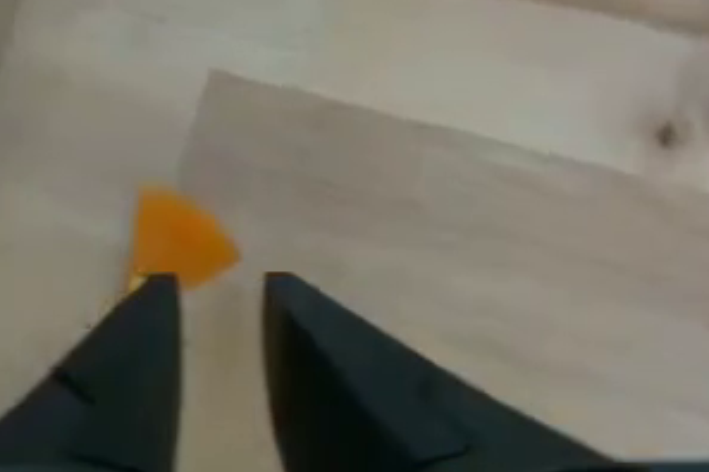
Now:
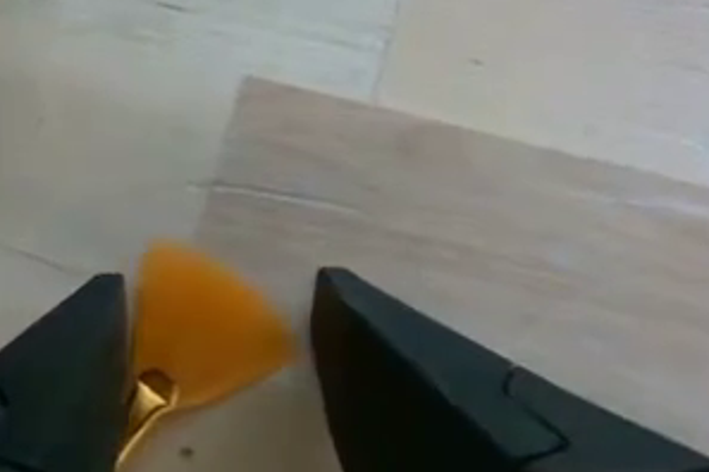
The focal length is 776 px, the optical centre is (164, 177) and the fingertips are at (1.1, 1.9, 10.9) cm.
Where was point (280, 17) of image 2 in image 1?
[235, 26]
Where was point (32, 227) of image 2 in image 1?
[63, 173]
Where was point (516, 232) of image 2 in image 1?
[393, 178]
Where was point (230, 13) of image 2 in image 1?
[199, 23]
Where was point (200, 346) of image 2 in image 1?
[178, 255]
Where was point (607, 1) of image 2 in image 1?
[470, 12]
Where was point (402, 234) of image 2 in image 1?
[315, 179]
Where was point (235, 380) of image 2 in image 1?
[201, 274]
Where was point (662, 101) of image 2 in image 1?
[503, 86]
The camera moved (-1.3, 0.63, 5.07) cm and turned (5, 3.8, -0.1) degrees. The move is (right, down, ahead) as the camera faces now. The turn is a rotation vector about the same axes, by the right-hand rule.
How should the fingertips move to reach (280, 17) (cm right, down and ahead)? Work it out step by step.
Match in image 1: (235, 26)
Lens distortion: small
Corrected for the turn = (235, 26) rotated by (-5, -3.8, 0.1) degrees = (183, 96)
Shift in x = 183 - 280 = -97 px
Pixels from centre = 183 - 164 = 19 px
Depth = (focal length × move right - pixels from centre × move ahead) / shift = (776 × (-1.3) - 19 × 5.07) / (-97) = (-1008.8 - 96.33) / (-97) = -1105.13 / (-97) = 11.4 cm
Right of the camera = (x - centre x) × depth / focal length = (280 - 164) × 11.4 / 776 = 1.7 cm
Down from the camera = (y - centre y) × depth / focal length = (17 - 177) × 11.4 / 776 = -2.4 cm
From the fingertips = (right, down, depth) - fingertips = (1.7, -2.4, 11.4) - (1.1, 1.9, 10.9) = (0.6, -4.3, 0.5) cm
Between the fingers? no
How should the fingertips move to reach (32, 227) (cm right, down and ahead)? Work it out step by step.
Match in image 1: (63, 173)
Lens distortion: small
Corrected for the turn = (63, 173) rotated by (-5, -3.8, 0.1) degrees = (10, 241)
Shift in x = 10 - 32 = -22 px
Pixels from centre = 10 - 164 = -154 px
Depth = (focal length × move right - pixels from centre × move ahead) / shift = (776 × (-1.3) - (-154) × 5.07) / (-22) = (-1008.8 - (-780.78)) / (-22) = -228.02 / (-22) = 10.4 cm
Right of the camera = (x - centre x) × depth / focal length = (32 - 164) × 10.4 / 776 = -1.8 cm
Down from the camera = (y - centre y) × depth / focal length = (227 - 177) × 10.4 / 776 = 0.7 cm
From the fingertips = (right, down, depth) - fingertips = (-1.8, 0.7, 10.4) - (1.1, 1.9, 10.9) = (-2.9, -1.2, -0.5) cm
Between the fingers? maybe
